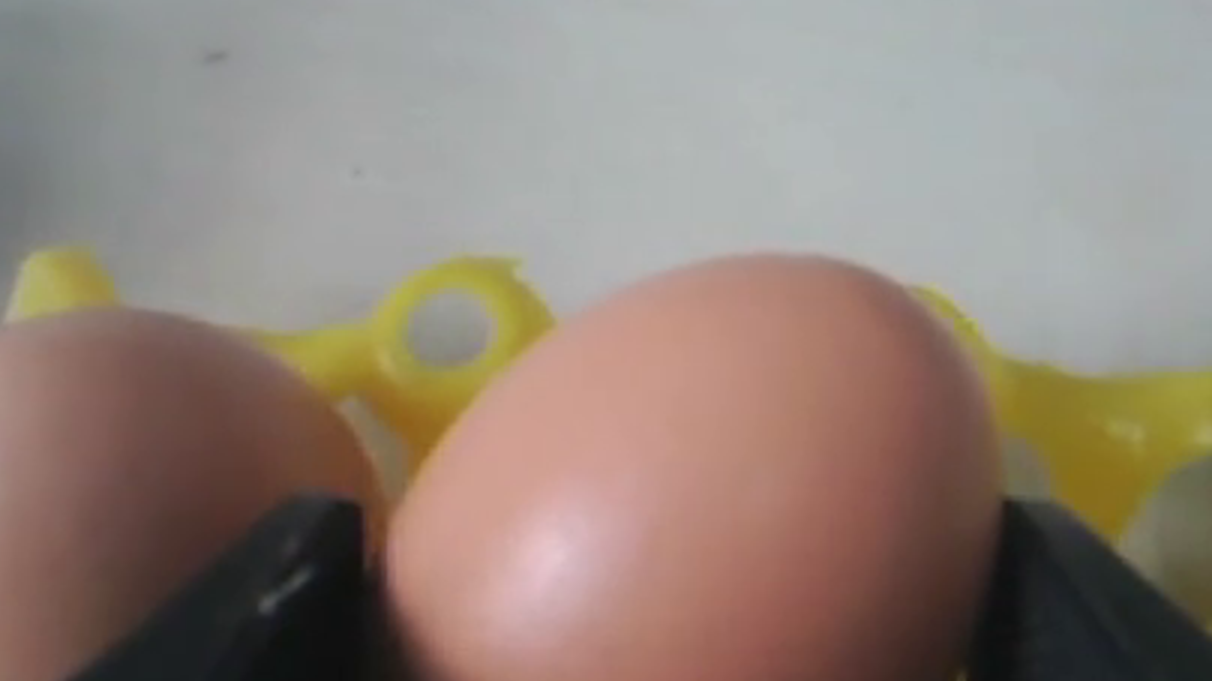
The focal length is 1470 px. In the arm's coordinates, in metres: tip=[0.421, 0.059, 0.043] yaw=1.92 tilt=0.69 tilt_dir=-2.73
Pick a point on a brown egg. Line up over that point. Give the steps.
Brown egg: pixel (691, 601)
Where the gripper would land: (679, 598)
Offset right in the image ≈ 0.001 m
Offset up in the image ≈ -0.003 m
Image right, in the arm's axes = (cos(yaw), sin(yaw)) = (cos(1.92), sin(1.92)) = (-0.342, 0.940)
Image up, in the arm's axes = (-sin(yaw), cos(yaw)) = (-0.940, -0.342)
Move = offset right × image right + offset up × image up = 0.001 × (-0.342, 0.940) + (-0.003) × (-0.940, -0.342) = (0.002, 0.002) m
Goal = tip + move = (0.421, 0.059) + (0.002, 0.002) = (0.423, 0.061) m
Length of the move = √(0.002² + 0.002²) = 0.003 m
Already lined up (within 0.02 m)? 0.003 < 0.02, so yes
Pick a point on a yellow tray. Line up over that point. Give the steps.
Yellow tray: pixel (1171, 451)
Where the gripper would land: (679, 598)
Offset right in the image ≈ 0.056 m
Offset up in the image ≈ 0.021 m
Image right, in the arm's axes = (cos(yaw), sin(yaw)) = (cos(1.92), sin(1.92)) = (-0.342, 0.940)
Image up, in the arm's axes = (-sin(yaw), cos(yaw)) = (-0.940, -0.342)
Move = offset right × image right + offset up × image up = 0.056 × (-0.342, 0.940) + 0.021 × (-0.940, -0.342) = (-0.039, 0.045) m
Goal = tip + move = (0.421, 0.059) + (-0.039, 0.045) = (0.382, 0.104) m
Length of the move = √((-0.039)² + 0.045²) = 0.060 m
Already lined up (within 0.02 m)? 0.060 ≥ 0.02, so no
